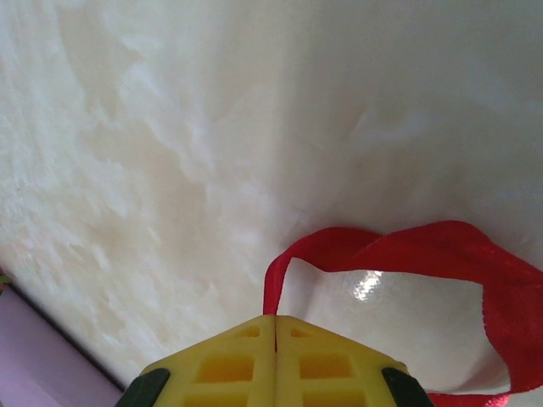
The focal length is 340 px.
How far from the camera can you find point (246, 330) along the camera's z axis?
3.20 inches

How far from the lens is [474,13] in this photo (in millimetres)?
62

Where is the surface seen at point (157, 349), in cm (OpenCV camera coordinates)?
(-6.8, 8.5, 19.7)

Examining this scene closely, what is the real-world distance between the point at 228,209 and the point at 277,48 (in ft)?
0.181

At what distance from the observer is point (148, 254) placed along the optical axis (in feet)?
0.505

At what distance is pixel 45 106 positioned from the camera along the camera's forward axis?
0.141 meters

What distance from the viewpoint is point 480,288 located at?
86 mm

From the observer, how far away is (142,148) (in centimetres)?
12.4

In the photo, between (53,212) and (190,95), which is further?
(53,212)

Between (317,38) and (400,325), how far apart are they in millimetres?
86

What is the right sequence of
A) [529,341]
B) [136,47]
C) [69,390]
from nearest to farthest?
[529,341]
[136,47]
[69,390]

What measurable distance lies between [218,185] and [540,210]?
0.288ft

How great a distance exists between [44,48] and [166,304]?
0.122 metres

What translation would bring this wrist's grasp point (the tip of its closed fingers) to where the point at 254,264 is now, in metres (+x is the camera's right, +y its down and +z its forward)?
(-0.007, -0.014, 0.030)

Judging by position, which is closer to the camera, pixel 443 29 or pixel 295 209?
pixel 443 29

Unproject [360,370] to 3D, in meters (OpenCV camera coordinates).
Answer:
(0.017, 0.031, 0.063)

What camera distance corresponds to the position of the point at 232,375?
0.236 feet

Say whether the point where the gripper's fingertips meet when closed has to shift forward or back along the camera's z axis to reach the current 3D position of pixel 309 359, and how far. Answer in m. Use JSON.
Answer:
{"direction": "back", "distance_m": 0.022}

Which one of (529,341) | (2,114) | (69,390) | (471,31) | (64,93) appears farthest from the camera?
(69,390)

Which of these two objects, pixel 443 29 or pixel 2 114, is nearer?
pixel 443 29

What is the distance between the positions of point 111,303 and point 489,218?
0.651 ft

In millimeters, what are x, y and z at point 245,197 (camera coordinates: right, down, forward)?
(-9, -3, 110)

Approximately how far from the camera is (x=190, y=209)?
126 mm

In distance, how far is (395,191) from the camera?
8.5cm

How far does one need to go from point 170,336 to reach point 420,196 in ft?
0.502

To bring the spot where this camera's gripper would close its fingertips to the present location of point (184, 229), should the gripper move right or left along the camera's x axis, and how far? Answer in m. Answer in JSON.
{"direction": "left", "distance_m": 0.035}

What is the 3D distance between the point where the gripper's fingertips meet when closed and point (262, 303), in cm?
3.8
